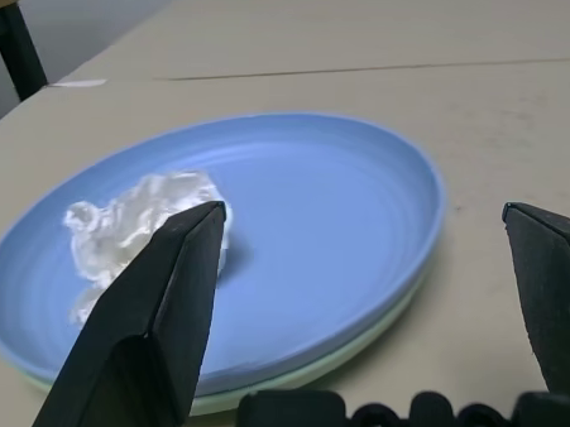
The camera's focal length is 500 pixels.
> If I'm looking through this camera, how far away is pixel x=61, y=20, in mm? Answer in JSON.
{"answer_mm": 1519}
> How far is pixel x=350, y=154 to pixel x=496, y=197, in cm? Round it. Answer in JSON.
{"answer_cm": 8}
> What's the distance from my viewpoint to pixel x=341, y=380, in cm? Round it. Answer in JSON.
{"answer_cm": 18}
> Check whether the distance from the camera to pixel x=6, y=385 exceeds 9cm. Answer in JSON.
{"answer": true}
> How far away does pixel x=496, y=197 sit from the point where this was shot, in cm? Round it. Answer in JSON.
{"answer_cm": 25}
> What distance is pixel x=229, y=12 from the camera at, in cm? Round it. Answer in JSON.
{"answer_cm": 70}
